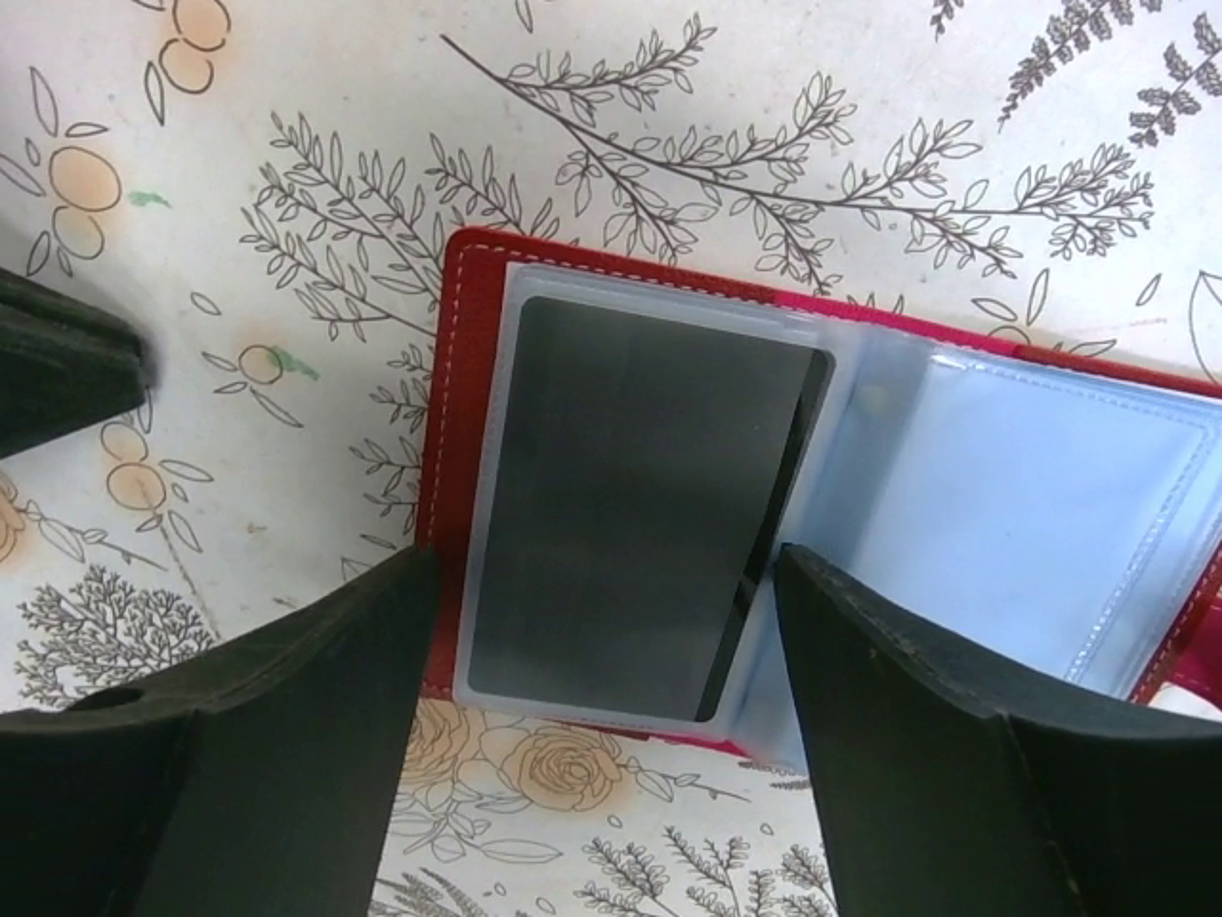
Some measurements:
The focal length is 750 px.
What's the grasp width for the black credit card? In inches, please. 2.2 in
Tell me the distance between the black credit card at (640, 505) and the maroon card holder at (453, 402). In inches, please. 1.6 in
